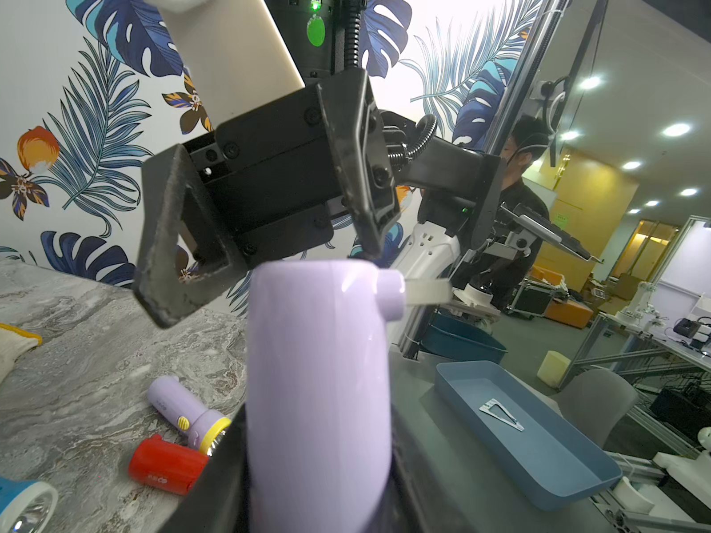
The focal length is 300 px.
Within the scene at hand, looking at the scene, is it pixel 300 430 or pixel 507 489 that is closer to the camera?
pixel 300 430

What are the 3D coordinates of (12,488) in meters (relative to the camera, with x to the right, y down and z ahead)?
(-0.269, 0.164, 0.211)

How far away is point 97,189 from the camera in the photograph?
1.829ft

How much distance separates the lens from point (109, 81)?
504 millimetres

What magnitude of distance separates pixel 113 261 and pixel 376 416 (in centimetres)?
76.8

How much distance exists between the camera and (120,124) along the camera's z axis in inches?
20.84

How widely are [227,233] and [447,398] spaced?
59.0cm

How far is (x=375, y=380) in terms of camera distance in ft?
0.236

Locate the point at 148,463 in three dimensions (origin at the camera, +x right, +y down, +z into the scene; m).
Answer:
(-0.209, 0.185, 0.286)

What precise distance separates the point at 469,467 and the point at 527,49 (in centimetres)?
72.0

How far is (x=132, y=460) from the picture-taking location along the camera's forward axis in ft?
0.933

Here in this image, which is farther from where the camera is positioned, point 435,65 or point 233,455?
point 435,65

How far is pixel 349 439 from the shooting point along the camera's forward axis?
0.216 ft

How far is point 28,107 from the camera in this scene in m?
0.491

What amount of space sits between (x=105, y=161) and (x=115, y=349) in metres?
0.371

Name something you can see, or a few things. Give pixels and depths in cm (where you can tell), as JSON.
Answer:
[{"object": "lilac flashlight", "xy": [317, 368], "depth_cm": 6.5}, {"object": "plug", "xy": [428, 292]}]

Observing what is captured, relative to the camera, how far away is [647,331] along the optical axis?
7.425ft

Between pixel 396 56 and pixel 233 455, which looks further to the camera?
pixel 396 56
